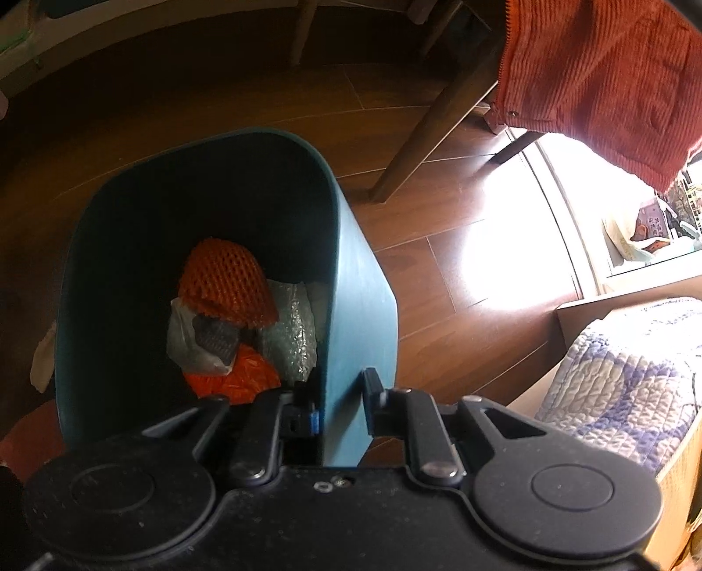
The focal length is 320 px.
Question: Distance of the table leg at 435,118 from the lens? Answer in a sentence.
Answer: The camera is 289 mm from the table leg at 435,118.

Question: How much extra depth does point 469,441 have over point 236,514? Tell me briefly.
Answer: Roughly 28 mm farther from the camera.

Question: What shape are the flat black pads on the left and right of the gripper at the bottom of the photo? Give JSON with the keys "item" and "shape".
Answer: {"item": "black gripper pads", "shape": "round"}

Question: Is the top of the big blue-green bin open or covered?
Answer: Open

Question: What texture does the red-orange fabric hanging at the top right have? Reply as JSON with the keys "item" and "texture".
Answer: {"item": "red-orange fabric", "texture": "ribbed, like corduroy"}

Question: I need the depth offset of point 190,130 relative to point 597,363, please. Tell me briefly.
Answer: Roughly 270 mm farther from the camera.

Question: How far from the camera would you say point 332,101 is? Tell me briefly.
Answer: 597 mm, roughly.

